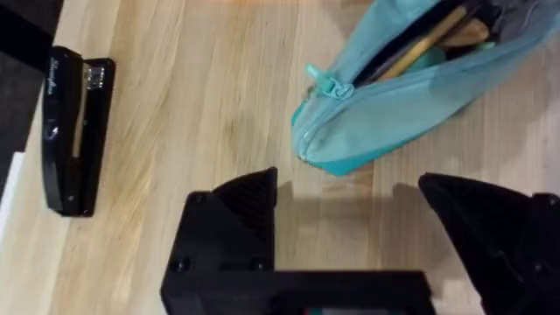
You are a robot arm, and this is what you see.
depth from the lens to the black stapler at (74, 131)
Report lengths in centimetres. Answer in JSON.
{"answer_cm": 33.8}
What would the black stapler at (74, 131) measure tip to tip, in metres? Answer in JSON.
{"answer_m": 0.166}
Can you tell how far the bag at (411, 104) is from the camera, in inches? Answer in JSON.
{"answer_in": 9.4}
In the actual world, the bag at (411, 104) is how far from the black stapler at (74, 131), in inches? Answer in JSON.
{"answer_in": 13.0}
